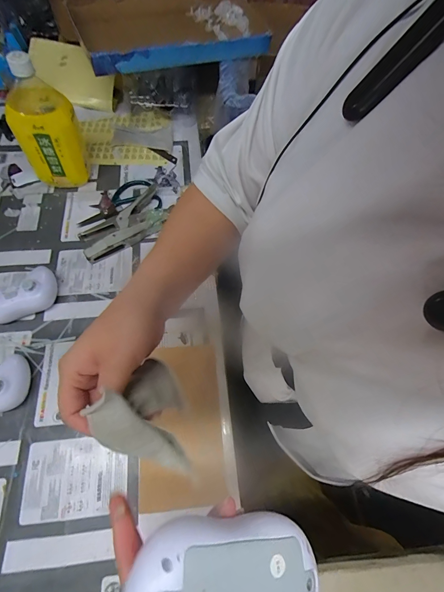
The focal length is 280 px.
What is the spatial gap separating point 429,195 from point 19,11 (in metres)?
0.991

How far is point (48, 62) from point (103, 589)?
93.3 centimetres

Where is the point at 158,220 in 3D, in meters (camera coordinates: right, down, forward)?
(-0.117, -0.135, 0.503)

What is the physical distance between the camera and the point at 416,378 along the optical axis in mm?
136

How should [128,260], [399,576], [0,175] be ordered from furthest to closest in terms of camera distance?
[0,175], [128,260], [399,576]

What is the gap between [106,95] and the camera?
0.715 m

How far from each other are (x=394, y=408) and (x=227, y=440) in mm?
291

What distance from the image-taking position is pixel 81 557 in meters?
0.313

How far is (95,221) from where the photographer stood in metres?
0.519

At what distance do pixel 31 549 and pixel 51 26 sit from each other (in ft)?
3.487

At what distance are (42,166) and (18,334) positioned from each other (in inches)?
11.76

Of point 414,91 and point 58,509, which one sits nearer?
point 414,91

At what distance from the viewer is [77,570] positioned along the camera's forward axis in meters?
0.308

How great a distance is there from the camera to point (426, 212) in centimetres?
14.0

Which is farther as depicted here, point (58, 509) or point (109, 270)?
point (109, 270)

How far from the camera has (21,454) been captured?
14.08 inches

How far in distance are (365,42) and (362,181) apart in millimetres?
76

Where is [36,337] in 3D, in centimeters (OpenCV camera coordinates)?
(-29.4, 6.6, 42.6)

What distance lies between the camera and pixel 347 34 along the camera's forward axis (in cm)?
16.9

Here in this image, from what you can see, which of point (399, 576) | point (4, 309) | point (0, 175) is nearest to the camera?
point (399, 576)

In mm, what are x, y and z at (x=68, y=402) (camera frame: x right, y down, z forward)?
(-108, 74, 189)

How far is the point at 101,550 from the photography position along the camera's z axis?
12.49 inches
